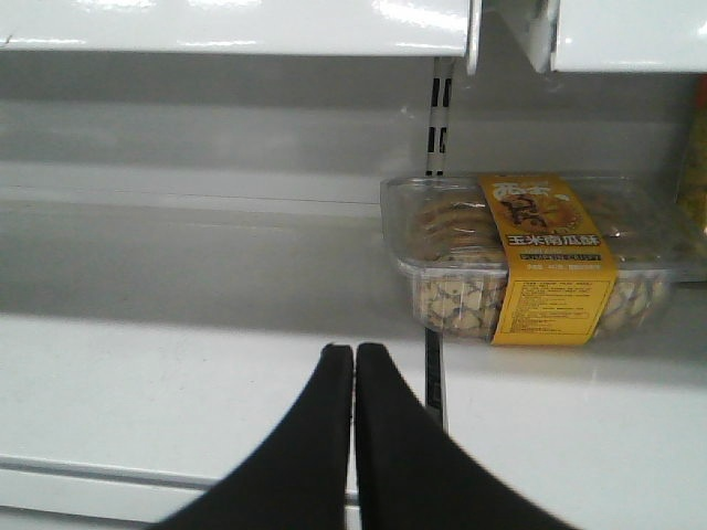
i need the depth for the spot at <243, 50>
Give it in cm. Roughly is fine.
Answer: 18 cm
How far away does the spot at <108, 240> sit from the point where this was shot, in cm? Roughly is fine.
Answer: 60 cm
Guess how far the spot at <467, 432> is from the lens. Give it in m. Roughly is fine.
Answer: 0.38 m
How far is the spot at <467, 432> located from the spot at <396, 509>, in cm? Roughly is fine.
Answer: 34 cm
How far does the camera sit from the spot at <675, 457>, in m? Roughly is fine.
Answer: 0.36 m
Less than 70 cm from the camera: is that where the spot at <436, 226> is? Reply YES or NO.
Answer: YES
